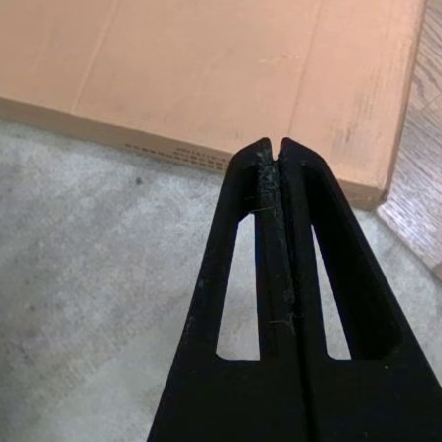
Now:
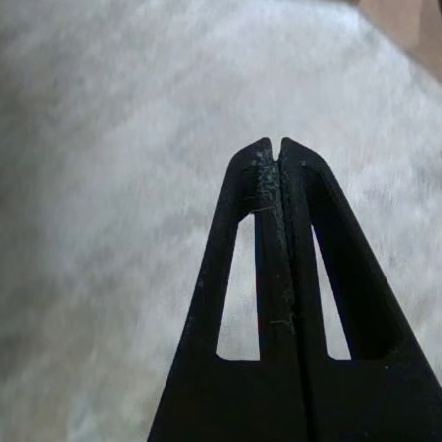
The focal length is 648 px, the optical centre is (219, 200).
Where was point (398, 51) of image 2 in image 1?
[422, 272]
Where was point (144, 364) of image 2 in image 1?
out of view
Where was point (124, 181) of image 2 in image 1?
[109, 441]
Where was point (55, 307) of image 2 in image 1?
out of view
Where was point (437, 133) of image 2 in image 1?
out of view
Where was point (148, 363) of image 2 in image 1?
out of view
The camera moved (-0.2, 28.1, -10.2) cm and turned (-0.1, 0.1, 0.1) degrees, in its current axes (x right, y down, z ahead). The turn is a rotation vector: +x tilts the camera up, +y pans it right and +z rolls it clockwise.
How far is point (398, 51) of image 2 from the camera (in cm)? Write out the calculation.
Match in image 1: (422, 272)
Lens distortion: small
Without the rotation = (422, 272) rotated by (0.1, -0.1, -0.1) degrees = (421, 270)
Parallax in y = 270 − 51 = 219 px
Pixels from centre = 270 − 200 = 70 px
Depth = (focal length × move down − pixels from centre × move ahead) ÷ parallax = (648 × 28.1 − 70 × (-10.2)) ÷ 219 = (18208.8 − (-714)) ÷ 219 = 18922.8 ÷ 219 = 86.4 cm
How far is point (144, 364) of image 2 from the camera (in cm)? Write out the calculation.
Match in image 1: out of view, so can't triangulate
Depth by eye ≈ 71.0 cm
